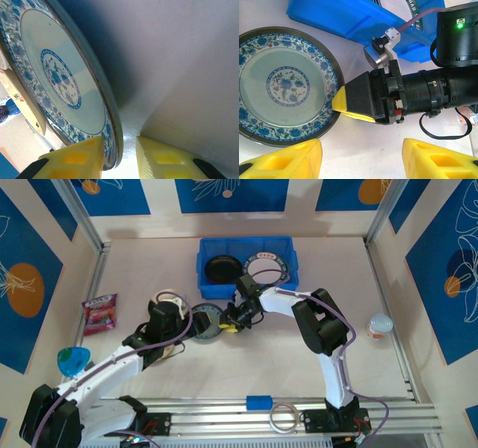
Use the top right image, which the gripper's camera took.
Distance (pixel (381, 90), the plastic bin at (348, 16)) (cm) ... 11.8
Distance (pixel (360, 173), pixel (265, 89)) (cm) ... 18.7
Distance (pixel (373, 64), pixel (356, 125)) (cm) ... 10.6
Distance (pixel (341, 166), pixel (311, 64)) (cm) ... 15.8
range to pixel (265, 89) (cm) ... 18.1
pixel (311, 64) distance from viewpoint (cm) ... 22.3
